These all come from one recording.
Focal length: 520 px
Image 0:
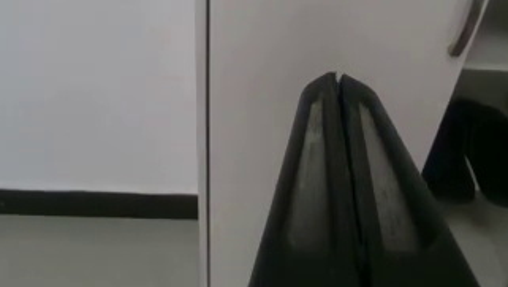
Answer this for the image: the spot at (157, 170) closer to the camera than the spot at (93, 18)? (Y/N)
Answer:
N
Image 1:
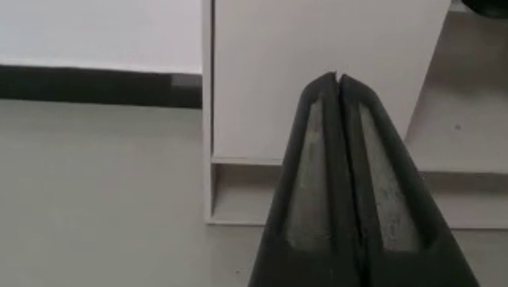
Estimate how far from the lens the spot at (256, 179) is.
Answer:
roughly 66.3 cm
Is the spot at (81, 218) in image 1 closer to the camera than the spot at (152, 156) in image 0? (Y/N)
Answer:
Y
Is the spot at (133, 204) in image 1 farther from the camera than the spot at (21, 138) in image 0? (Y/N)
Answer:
N
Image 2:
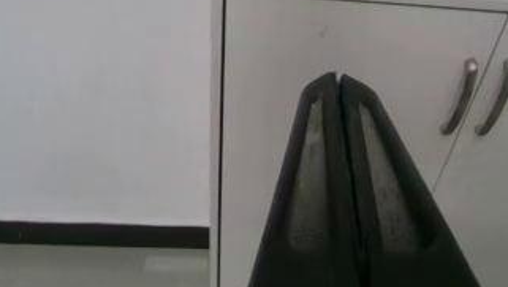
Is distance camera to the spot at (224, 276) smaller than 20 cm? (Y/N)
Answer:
N
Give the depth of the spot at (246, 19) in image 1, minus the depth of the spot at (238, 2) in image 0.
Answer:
7.9 cm
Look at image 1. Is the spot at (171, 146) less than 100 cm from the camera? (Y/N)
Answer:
Y
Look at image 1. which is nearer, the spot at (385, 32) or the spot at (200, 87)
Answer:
the spot at (385, 32)
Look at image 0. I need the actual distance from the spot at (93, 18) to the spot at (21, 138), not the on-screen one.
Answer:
roughly 23.6 cm
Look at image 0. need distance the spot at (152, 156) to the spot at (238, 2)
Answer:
roughly 46.4 cm
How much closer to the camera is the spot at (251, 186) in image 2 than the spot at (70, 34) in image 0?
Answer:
17.2 cm
